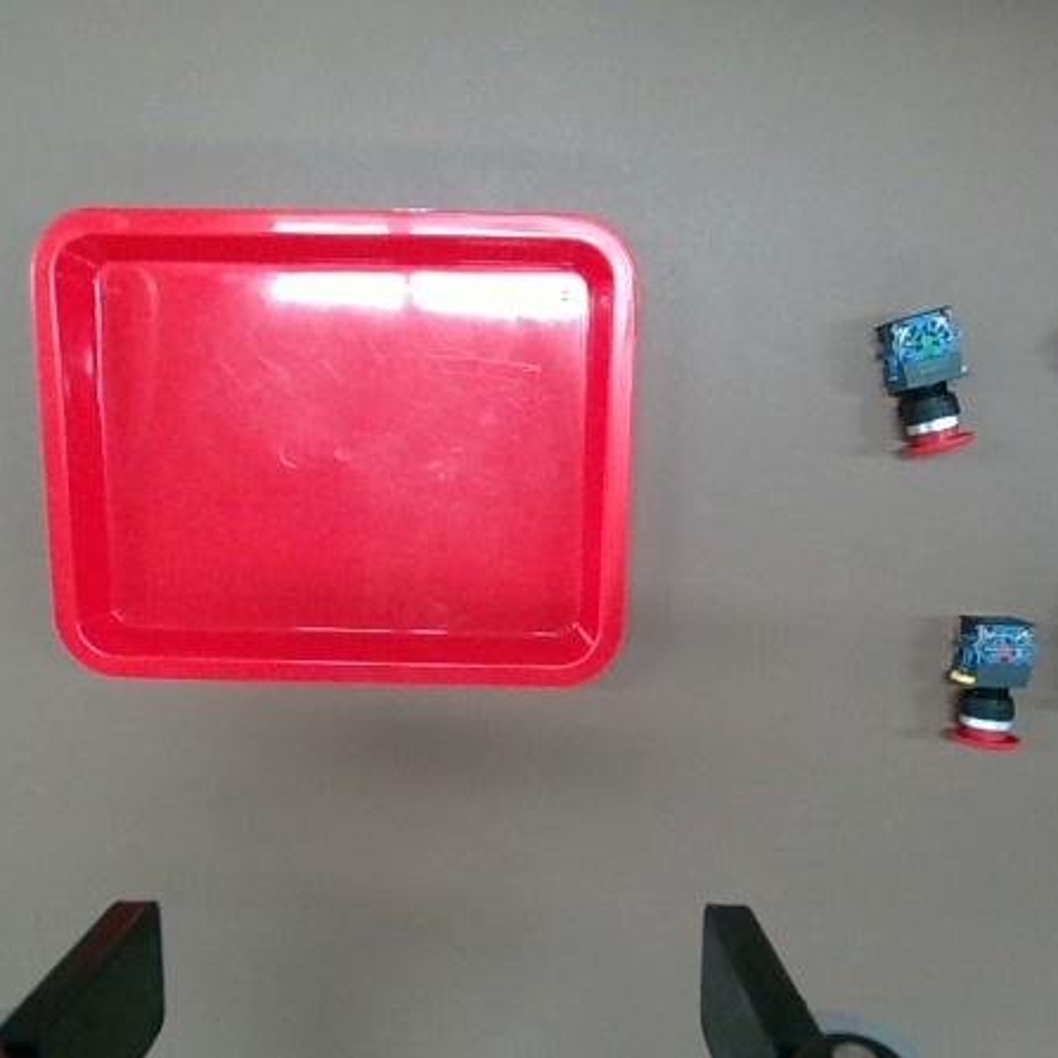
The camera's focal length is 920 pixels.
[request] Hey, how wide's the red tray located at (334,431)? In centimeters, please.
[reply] about 32.8 centimeters
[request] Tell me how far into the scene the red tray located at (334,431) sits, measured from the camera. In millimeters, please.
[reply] about 537 millimeters
